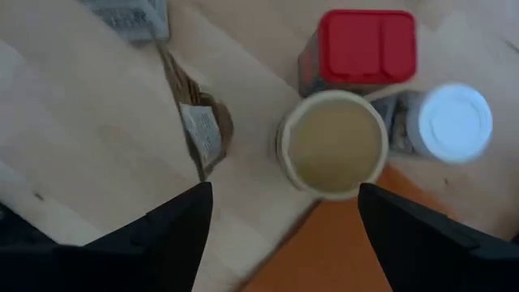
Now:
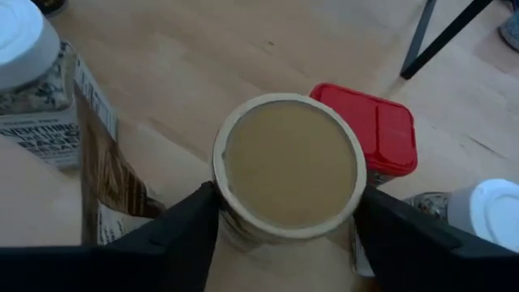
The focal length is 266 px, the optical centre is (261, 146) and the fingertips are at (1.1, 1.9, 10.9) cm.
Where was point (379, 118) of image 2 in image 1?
[383, 34]
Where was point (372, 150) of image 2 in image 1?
[377, 69]
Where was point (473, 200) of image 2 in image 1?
[422, 114]
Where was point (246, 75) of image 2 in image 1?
out of view
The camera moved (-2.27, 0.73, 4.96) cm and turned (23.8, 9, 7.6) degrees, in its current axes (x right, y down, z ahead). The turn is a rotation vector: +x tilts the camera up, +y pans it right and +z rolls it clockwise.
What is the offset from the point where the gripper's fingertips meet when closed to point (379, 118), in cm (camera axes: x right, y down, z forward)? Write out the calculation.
In image 1: (383, 34)
Lens distortion: small
Corrected for the turn = (383, 34) rotated by (-23.8, -9, -7.6) degrees = (321, 143)
Disparity in x = 321 - 379 = -58 px
Pixels from centre = 321 - 261 = 60 px
Depth = (focal length × move right - pixels from centre × move ahead) / disparity = (266 × (-2.27) - 60 × 4.96) / (-58) = (-603.82 - 297.6) / (-58) = -901.42 / (-58) = 15.5 cm
Right of the camera = (x - centre x) × depth / focal length = (379 - 261) × 15.5 / 266 = 6.9 cm
Down from the camera = (y - centre y) × depth / focal length = (118 - 146) × 15.5 / 266 = -1.6 cm
Offset = (right, down, depth) - fingertips = (6.9, -1.6, 15.5) - (1.1, 1.9, 10.9) = (5.8, -3.5, 4.6) cm
Is that point where the fingertips would close? no
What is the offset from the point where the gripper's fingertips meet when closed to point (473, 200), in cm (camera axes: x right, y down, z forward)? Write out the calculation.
In image 1: (422, 114)
Lens distortion: small
Corrected for the turn = (422, 114) rotated by (-23.8, -9, -7.6) degrees = (374, 207)
Disparity in x = 374 - 473 = -99 px
Pixels from centre = 374 - 261 = 113 px
Depth = (focal length × move right - pixels from centre × move ahead) / disparity = (266 × (-2.27) - 113 × 4.96) / (-99) = (-603.82 - 560.48) / (-99) = -1164.3 / (-99) = 11.8 cm
Right of the camera = (x - centre x) × depth / focal length = (473 - 261) × 11.8 / 266 = 9.4 cm
Down from the camera = (y - centre y) × depth / focal length = (200 - 146) × 11.8 / 266 = 2.4 cm
Offset = (right, down, depth) - fingertips = (9.4, 2.4, 11.8) - (1.1, 1.9, 10.9) = (8.3, 0.5, 0.9) cm
Is that point where the fingertips would close? no
